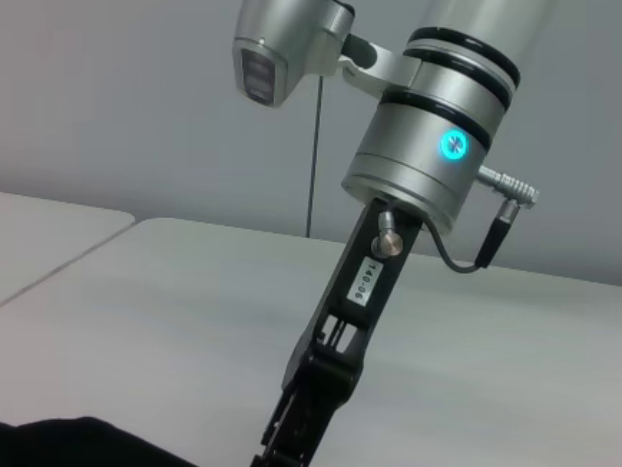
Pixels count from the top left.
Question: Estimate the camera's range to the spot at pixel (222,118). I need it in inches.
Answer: 32.7 inches.

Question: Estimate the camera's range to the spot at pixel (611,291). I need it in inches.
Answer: 30.3 inches.

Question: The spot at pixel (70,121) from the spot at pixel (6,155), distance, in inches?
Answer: 3.2 inches.

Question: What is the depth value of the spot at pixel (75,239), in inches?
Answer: 30.5 inches.

